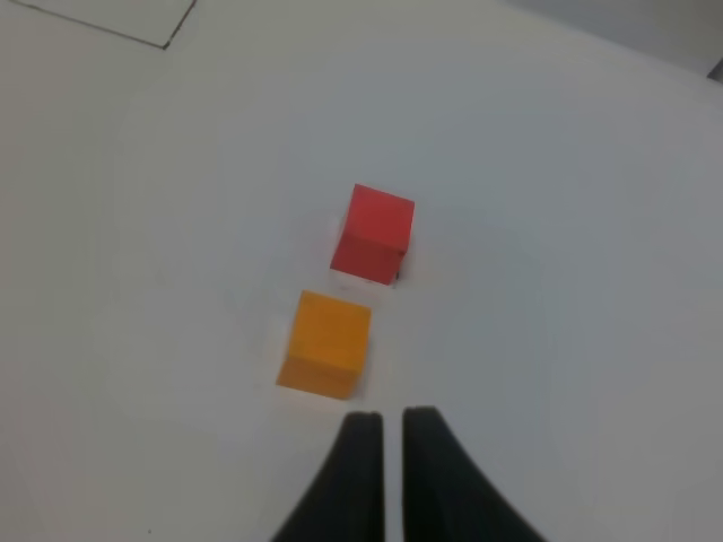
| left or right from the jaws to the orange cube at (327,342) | Left. |
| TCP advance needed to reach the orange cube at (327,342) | 21.2cm. |
